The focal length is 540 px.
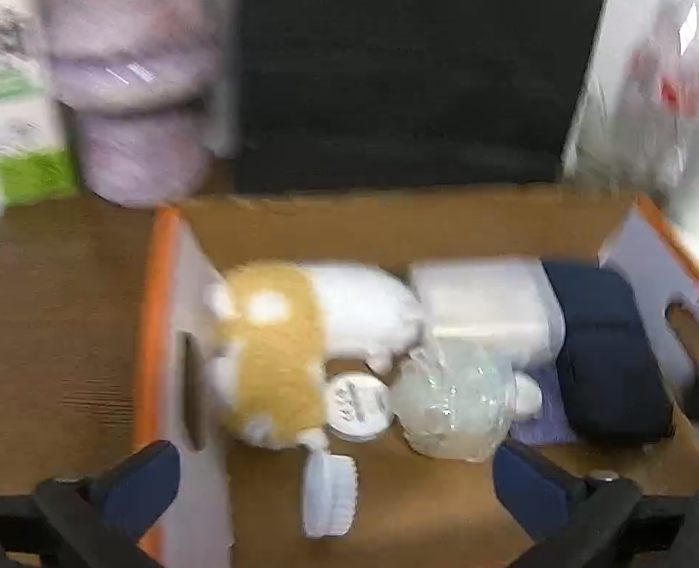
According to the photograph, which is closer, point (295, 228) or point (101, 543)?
point (101, 543)

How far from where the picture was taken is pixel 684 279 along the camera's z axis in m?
0.312

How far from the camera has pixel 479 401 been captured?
0.246 meters

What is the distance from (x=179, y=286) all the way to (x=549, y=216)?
0.243 meters

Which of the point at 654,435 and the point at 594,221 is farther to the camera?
the point at 594,221

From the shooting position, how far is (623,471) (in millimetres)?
266

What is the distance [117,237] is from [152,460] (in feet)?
1.015

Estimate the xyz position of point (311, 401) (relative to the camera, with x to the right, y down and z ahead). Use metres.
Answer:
(-0.017, 0.055, 0.250)

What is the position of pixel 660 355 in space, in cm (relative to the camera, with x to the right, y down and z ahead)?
(21.3, 4.6, 32.7)

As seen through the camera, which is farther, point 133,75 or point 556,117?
point 556,117

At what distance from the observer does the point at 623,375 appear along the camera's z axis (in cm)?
28.2

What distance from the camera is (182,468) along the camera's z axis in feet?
0.685

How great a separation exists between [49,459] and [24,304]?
13.1 centimetres

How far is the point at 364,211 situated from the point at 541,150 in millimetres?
163

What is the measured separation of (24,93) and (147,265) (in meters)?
0.179

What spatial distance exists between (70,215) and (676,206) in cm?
51.8

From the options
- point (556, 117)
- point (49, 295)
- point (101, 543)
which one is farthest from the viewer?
point (556, 117)

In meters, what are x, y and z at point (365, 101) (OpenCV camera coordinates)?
(0.011, -0.129, 0.372)

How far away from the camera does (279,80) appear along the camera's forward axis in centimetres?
35.7

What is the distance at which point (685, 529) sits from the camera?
0.069 m

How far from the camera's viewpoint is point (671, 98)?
1.355 feet

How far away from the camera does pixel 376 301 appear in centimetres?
29.4

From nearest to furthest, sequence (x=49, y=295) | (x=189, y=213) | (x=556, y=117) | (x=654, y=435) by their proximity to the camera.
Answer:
(x=654, y=435), (x=189, y=213), (x=49, y=295), (x=556, y=117)
